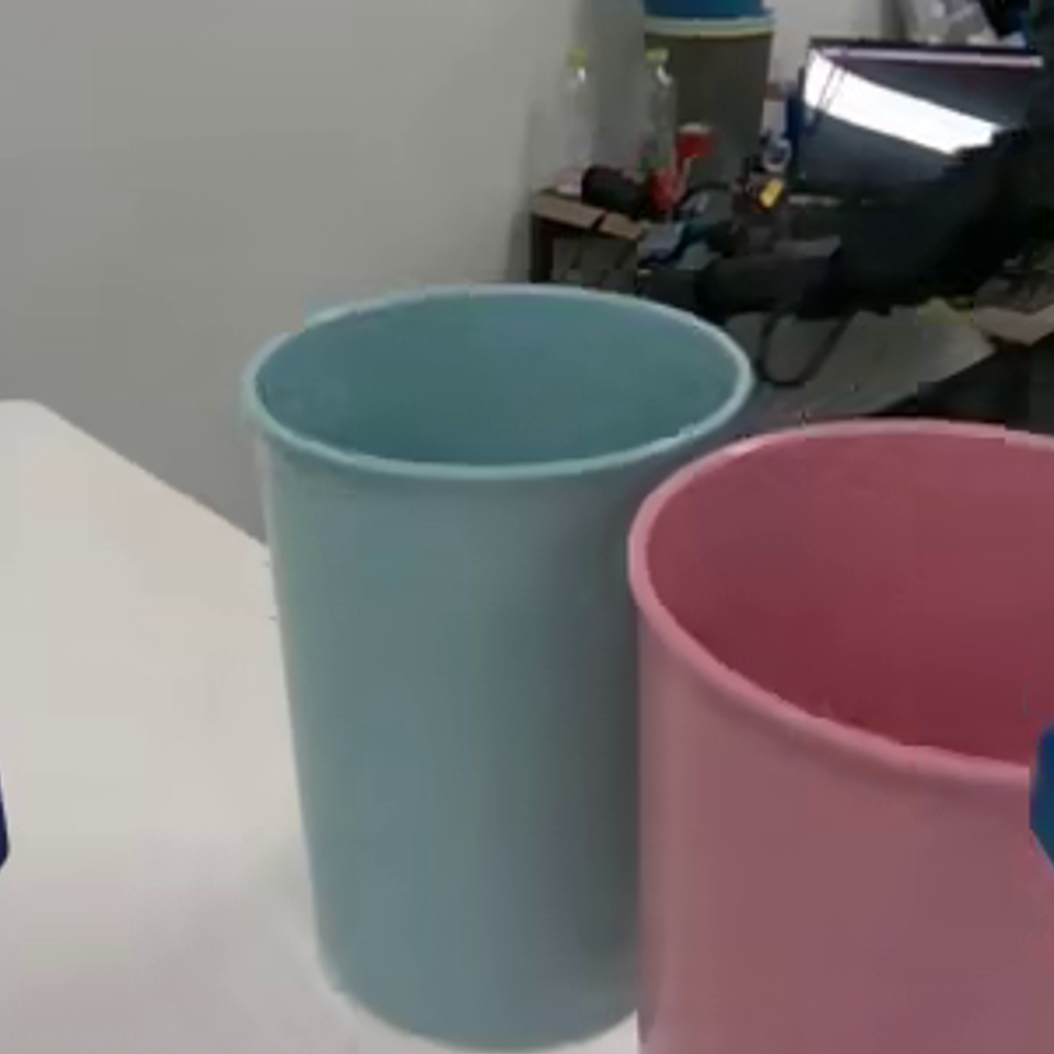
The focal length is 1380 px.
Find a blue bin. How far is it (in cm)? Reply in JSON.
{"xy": [491, 663], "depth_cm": 40.5}
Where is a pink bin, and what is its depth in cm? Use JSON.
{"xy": [964, 943], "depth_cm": 27.1}
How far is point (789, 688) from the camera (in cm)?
41.6
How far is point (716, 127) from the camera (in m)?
2.009
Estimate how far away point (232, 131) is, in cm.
165.2
